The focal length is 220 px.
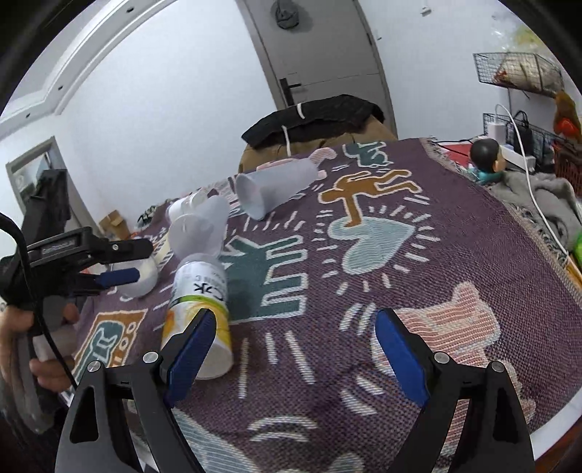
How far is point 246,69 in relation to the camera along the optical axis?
4.031 ft

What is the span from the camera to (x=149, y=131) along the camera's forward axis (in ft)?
4.827

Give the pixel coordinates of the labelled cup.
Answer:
(198, 309)

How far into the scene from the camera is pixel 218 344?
0.151 m

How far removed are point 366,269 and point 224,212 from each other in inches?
10.86

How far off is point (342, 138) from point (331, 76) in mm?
1142

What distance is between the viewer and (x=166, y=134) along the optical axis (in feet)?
4.950

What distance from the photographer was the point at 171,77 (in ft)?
3.938

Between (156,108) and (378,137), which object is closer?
(378,137)

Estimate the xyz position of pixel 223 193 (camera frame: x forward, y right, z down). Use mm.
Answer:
(551, -184, -149)

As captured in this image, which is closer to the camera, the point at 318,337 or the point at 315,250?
the point at 318,337

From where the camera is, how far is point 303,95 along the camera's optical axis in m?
1.363

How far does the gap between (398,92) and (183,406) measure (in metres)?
1.789

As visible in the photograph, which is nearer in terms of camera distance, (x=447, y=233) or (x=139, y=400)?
(x=139, y=400)

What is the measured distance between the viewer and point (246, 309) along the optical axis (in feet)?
0.744

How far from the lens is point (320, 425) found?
0.389ft

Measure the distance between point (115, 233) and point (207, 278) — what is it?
2.644 m

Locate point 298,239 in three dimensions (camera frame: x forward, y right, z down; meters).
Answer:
(0.298, 0.006, -0.013)
